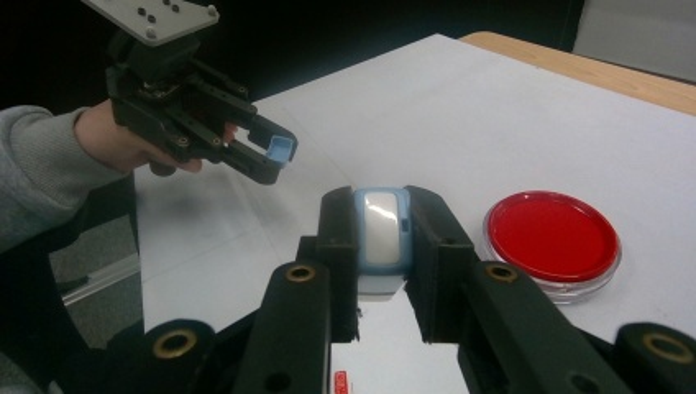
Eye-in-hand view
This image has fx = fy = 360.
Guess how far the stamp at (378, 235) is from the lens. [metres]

About 0.089m.

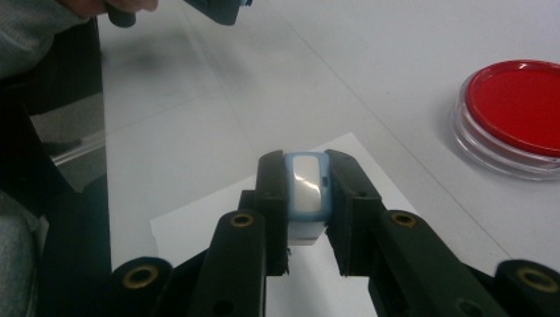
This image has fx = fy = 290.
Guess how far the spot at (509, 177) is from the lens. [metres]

About 0.168m.

